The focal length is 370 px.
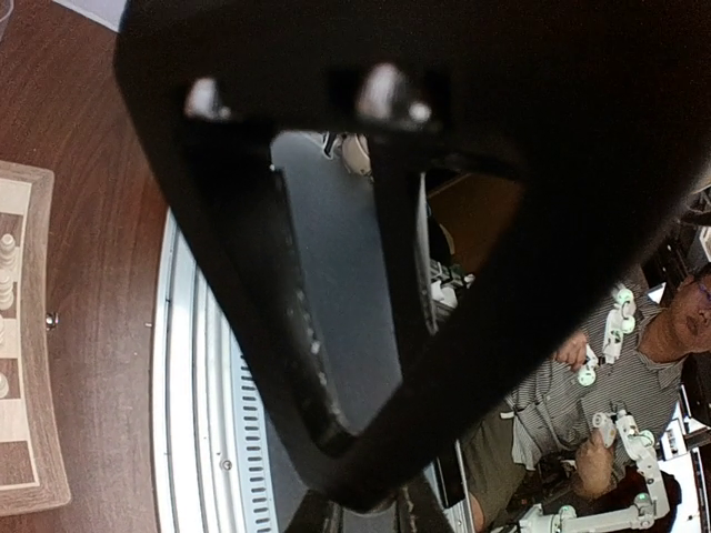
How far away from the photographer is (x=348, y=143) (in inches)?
28.60

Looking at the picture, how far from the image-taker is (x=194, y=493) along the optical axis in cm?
28.0

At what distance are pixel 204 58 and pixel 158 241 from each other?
385 millimetres

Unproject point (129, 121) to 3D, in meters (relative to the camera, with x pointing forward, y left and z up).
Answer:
(0.371, 0.291, 0.192)

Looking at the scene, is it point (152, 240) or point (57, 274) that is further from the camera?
point (152, 240)

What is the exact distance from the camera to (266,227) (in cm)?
5.2

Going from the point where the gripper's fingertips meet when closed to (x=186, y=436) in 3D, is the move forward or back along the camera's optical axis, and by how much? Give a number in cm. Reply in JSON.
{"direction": "forward", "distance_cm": 20.8}

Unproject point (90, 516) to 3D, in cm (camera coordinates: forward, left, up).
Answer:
(19.9, 21.8, -19.0)

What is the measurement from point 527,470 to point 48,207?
1129 millimetres

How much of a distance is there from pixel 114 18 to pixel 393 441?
65.3cm

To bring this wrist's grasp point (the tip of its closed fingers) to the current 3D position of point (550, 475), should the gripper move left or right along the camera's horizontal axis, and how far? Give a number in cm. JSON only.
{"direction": "right", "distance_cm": 52.1}

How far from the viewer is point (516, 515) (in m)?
0.766

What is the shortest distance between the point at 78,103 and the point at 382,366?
0.567m

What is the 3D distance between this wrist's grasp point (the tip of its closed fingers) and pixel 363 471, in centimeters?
4.4

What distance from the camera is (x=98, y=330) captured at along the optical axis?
0.274 metres

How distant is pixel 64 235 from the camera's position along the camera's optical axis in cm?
27.2

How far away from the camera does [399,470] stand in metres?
0.051

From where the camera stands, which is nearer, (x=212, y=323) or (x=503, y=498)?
(x=212, y=323)

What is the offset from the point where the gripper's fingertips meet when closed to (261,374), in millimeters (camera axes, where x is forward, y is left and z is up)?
(-37, 17, 38)

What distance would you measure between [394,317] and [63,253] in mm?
330

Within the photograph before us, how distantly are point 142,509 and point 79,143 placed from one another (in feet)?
1.214

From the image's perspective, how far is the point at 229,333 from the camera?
38.8 centimetres

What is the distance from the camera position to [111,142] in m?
0.343

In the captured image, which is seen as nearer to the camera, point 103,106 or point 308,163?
point 103,106

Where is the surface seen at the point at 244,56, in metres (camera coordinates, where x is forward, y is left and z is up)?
(0.033, 0.013, 0.023)

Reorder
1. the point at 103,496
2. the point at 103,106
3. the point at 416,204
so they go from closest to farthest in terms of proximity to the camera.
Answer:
the point at 416,204
the point at 103,496
the point at 103,106

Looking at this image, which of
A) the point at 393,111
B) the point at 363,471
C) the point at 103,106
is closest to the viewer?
the point at 393,111
